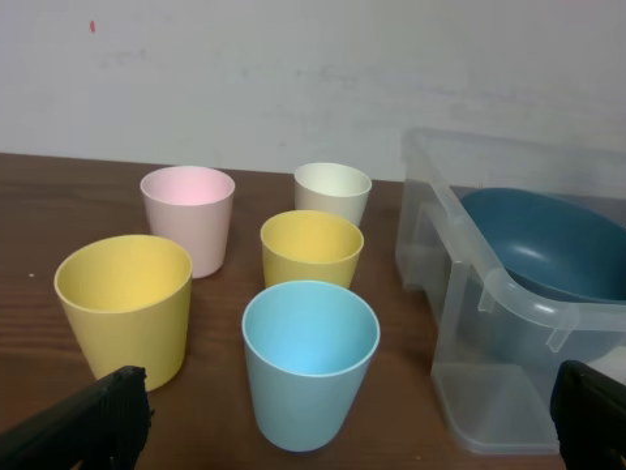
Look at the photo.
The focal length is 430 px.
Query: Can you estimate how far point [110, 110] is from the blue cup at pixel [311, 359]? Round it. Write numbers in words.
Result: Forty-four centimetres
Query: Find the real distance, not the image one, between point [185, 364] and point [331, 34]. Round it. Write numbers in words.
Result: Forty-two centimetres
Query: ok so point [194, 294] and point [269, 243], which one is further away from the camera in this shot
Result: Point [194, 294]
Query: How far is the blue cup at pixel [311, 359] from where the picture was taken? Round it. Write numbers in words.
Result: Twenty-nine centimetres
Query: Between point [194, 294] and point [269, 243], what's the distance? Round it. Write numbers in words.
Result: Eleven centimetres
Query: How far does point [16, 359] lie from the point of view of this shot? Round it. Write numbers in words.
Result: Thirty centimetres
